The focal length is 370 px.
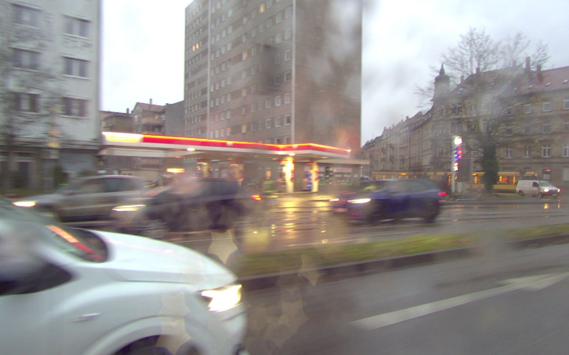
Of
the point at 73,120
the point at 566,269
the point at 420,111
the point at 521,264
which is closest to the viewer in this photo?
the point at 566,269

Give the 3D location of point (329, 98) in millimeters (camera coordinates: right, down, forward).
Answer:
(6226, -10583, 52311)

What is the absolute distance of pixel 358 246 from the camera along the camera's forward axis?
7.05 metres

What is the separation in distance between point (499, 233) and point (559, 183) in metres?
65.7

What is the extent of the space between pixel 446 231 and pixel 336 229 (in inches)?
188

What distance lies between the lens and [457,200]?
34.4 metres

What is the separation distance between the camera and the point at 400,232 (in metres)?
7.74

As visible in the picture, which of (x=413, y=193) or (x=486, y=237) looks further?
(x=413, y=193)

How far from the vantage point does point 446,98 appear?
75.1 meters

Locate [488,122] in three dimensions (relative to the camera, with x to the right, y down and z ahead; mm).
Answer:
(19166, -5005, 36680)

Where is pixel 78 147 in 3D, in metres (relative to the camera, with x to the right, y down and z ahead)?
(-14.66, -2.07, 25.53)

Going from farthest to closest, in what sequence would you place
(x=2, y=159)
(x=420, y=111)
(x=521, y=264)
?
(x=420, y=111) > (x=2, y=159) > (x=521, y=264)

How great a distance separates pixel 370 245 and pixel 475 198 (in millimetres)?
30507

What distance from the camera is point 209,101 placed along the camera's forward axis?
67.4m

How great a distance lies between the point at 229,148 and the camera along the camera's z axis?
31423mm

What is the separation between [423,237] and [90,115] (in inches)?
996

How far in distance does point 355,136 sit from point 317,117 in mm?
7761

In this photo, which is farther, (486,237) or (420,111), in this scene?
(420,111)

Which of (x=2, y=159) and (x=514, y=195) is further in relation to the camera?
(x=514, y=195)

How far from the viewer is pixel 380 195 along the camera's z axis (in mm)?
13252

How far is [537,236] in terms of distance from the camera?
31.4 ft

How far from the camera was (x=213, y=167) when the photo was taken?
2574 inches

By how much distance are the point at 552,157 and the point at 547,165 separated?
1.34 m
